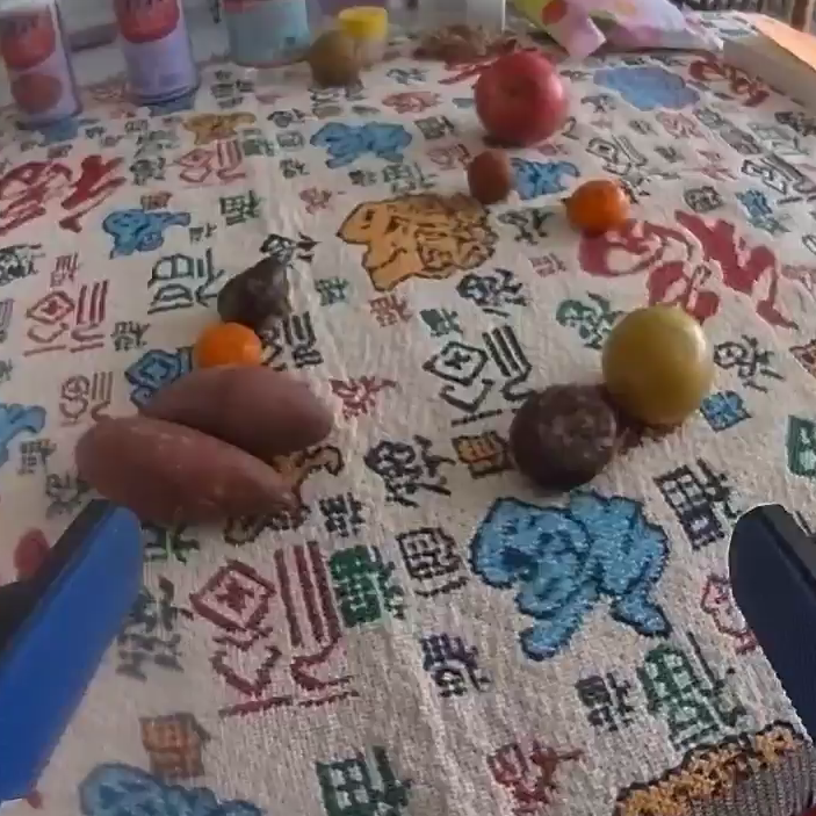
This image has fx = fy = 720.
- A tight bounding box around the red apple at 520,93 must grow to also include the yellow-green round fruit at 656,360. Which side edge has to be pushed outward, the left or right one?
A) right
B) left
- A
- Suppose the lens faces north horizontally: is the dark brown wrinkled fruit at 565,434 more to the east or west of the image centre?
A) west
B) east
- B
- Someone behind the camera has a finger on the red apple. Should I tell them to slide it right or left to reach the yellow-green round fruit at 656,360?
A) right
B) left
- A
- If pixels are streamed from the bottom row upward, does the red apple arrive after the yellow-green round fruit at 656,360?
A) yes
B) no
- A
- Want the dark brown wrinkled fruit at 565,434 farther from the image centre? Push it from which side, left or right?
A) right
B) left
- B
